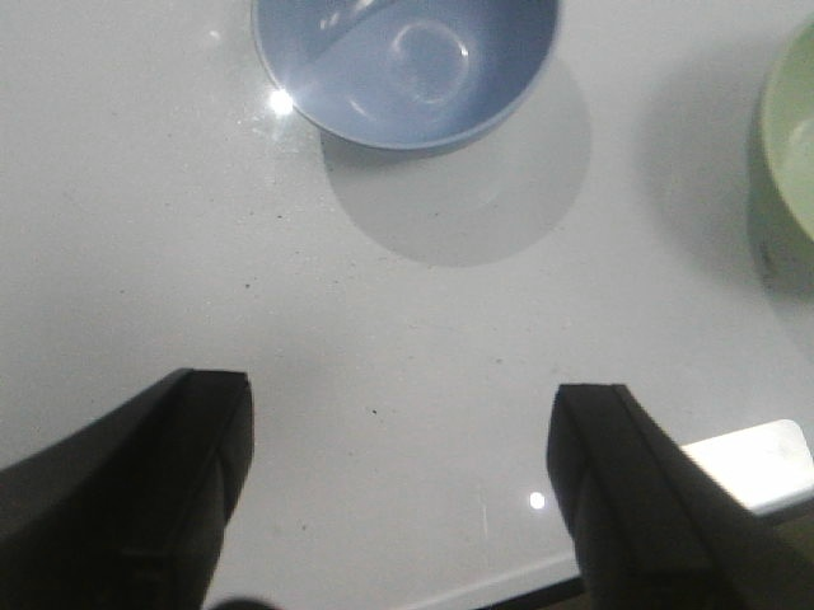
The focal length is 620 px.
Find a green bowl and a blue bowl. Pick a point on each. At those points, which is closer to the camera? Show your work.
Green bowl: at (786, 107), depth: about 28.8 cm
Blue bowl: at (397, 75), depth: about 31.7 cm
Compare the depths: 28.8 < 31.7
Answer: green bowl
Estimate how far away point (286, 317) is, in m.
0.298
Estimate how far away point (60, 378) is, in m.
0.299
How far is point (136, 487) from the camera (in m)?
0.082
